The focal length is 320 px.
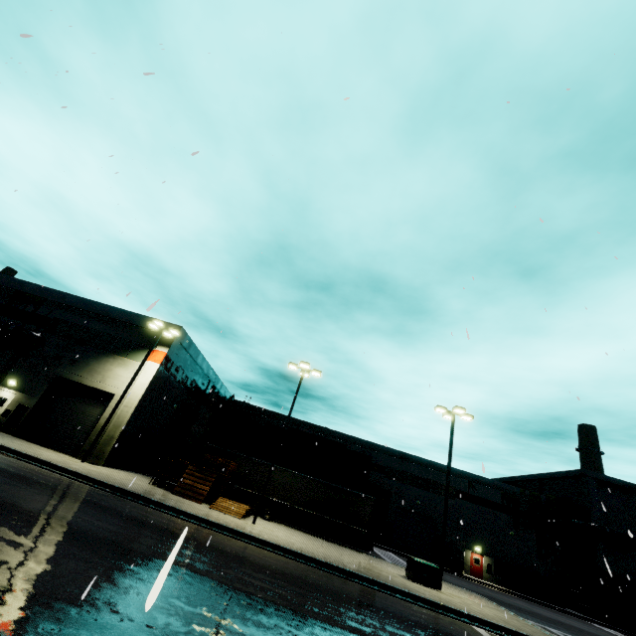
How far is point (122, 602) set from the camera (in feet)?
17.7

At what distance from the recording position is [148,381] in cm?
2380

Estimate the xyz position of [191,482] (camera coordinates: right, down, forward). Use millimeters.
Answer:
(-7894, 10247, 19812)

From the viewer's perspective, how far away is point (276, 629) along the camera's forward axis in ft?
20.9

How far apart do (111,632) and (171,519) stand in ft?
34.0

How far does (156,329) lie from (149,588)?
22388 mm

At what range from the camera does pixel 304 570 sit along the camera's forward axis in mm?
12281

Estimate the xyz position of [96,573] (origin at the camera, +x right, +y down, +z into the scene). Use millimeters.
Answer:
(-4253, 4922, 6117)

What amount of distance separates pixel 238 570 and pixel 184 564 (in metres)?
1.86

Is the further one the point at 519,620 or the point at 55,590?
the point at 519,620

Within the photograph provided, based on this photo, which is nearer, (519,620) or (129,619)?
(129,619)

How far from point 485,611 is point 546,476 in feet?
144

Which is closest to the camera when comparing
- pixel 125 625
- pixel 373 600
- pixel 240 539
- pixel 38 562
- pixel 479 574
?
pixel 125 625

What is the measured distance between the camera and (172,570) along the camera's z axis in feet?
25.0

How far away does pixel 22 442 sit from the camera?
1936 cm

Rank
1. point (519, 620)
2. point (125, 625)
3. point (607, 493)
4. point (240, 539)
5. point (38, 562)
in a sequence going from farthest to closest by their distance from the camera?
1. point (607, 493)
2. point (519, 620)
3. point (240, 539)
4. point (38, 562)
5. point (125, 625)

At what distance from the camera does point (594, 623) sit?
107 feet

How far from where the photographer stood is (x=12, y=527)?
22.9ft

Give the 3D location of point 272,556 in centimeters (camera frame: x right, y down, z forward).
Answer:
(-182, 964, 1282)

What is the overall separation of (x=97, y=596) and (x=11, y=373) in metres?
27.0

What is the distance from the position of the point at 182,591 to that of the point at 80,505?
21.7 feet

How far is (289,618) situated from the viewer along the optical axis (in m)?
7.14

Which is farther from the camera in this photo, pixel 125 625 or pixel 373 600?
pixel 373 600
